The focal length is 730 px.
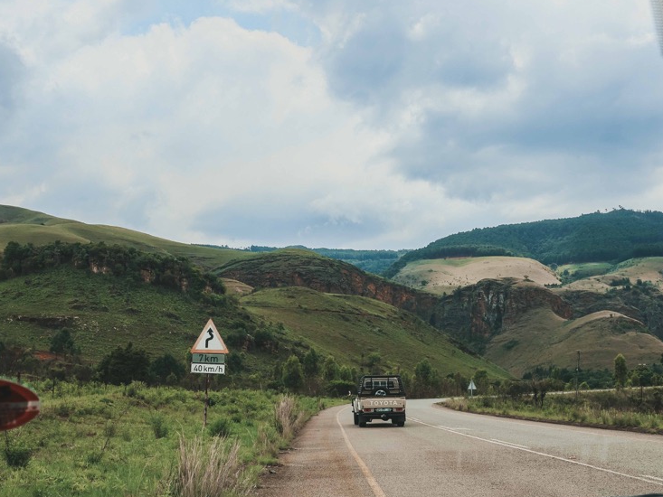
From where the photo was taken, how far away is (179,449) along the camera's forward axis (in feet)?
17.3

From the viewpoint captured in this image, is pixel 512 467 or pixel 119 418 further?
pixel 512 467

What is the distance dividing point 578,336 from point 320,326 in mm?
33850

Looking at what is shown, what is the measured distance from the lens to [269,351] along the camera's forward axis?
1329cm

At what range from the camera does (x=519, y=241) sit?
1378 cm

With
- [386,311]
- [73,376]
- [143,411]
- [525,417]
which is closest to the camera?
[73,376]

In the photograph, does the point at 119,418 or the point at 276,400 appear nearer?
the point at 119,418

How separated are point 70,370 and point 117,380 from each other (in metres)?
1.33

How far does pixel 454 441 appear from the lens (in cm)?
1584

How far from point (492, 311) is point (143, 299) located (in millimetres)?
3553

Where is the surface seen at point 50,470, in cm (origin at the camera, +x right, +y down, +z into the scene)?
(-202, 161, 538)

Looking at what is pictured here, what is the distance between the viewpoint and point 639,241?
7.75 m

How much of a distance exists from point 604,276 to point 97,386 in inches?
192

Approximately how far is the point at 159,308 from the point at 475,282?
436cm

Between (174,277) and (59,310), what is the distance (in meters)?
3.53

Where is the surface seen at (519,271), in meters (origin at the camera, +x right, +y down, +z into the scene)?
(2.34, 0.29, 8.95)

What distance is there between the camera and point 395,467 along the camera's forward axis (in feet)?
37.1

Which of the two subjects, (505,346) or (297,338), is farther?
(297,338)

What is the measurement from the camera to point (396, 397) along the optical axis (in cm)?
2482

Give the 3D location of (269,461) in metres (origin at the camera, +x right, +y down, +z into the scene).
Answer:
(-0.94, 3.24, 11.07)

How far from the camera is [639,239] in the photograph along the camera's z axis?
791cm

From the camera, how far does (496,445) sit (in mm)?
14424

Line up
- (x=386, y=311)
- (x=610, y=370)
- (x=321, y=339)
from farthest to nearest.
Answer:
(x=386, y=311), (x=321, y=339), (x=610, y=370)
